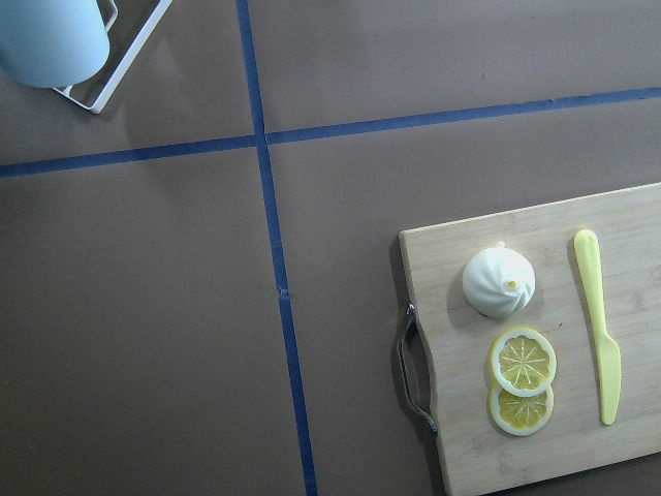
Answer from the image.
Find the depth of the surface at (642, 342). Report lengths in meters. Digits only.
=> 0.436
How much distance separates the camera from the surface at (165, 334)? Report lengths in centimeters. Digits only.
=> 41.4
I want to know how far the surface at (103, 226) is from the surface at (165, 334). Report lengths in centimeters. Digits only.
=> 10.6
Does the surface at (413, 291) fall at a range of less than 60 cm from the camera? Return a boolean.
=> True
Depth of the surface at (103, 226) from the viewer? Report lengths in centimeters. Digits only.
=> 41.1
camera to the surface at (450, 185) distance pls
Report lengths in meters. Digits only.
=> 0.436
